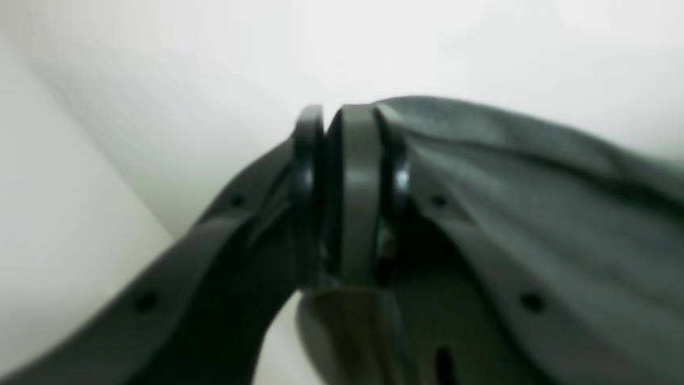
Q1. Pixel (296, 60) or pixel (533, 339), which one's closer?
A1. Comparing pixel (533, 339) with pixel (296, 60), the nearer to the camera is pixel (533, 339).

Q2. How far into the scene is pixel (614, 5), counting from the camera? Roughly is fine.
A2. The depth of pixel (614, 5) is 386mm.

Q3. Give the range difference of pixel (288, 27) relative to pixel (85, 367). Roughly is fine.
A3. The depth gap between pixel (85, 367) and the farther pixel (288, 27) is 395mm.

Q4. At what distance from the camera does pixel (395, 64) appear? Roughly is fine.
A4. The depth of pixel (395, 64) is 453mm.

